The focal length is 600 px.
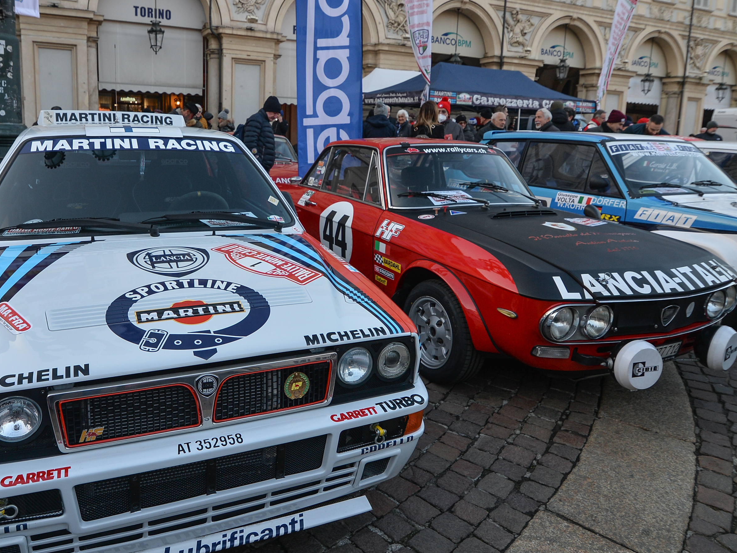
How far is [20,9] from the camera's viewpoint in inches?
231

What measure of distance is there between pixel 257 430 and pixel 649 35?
88.7 ft

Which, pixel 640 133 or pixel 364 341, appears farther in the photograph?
pixel 640 133

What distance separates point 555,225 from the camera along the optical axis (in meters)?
4.40

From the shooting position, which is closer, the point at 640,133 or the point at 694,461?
the point at 694,461

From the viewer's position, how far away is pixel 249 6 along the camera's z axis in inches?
648

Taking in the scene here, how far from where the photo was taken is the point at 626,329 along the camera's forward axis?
12.0 ft

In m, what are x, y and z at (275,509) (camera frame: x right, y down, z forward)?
(-0.34, 0.85, 2.18)

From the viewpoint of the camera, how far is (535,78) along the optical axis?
23281mm

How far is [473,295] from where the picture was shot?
380 cm

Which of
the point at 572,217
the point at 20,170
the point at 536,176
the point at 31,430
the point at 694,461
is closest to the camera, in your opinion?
the point at 31,430

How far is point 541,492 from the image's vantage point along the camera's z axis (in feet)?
10.1

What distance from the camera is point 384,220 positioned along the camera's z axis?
15.1ft

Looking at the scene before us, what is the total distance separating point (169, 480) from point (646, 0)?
27067 millimetres

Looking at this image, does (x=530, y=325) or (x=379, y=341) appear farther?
(x=530, y=325)

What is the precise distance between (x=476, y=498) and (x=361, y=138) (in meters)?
4.13

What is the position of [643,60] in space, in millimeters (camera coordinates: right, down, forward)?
(10930, -8679, 24906)

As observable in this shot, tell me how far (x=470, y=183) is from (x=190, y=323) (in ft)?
11.2

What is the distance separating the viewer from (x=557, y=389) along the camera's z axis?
434 cm

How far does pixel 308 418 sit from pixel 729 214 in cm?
478

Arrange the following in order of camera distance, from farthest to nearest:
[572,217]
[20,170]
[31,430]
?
[572,217] → [20,170] → [31,430]

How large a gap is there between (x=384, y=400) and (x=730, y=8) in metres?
30.6

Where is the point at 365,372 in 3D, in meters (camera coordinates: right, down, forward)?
(-0.02, 0.37, 2.33)
